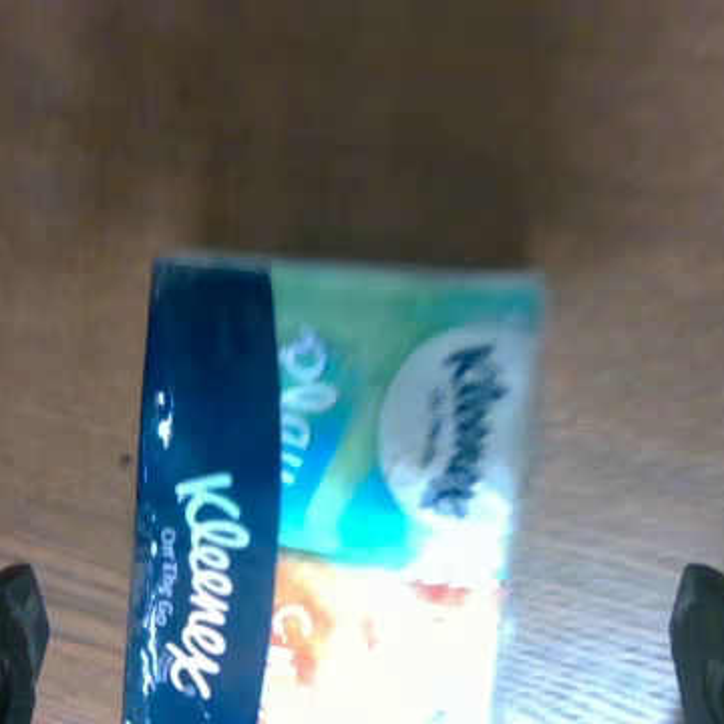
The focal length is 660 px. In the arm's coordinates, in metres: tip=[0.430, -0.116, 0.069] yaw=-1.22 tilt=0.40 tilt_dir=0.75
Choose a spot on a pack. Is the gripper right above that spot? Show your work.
Pack: at (326, 525)
Spot straight below the gripper: (382, 546)
Error right in the picture ≈ -0.010 m
Error up in the picture ≈ 0.002 m
Picture right, in the arm's axes = (cos(yaw), sin(yaw)) = (cos(-1.22), sin(-1.22)) = (0.344, -0.939)
Picture up, in the arm's axes = (-sin(yaw), cos(yaw)) = (0.939, 0.344)
Move = error right × picture right + error up × picture up = -0.010 × (0.344, -0.939) + 0.002 × (0.939, 0.344) = (-0.002, 0.010) m
Goal = tip + move = (0.430, -0.116) + (-0.002, 0.010) = (0.428, -0.106) m
Length of the move = √((-0.002)² + 0.010²) = 0.010 m
Lined up (within 0.02 m)? 0.010 < 0.02, so yes
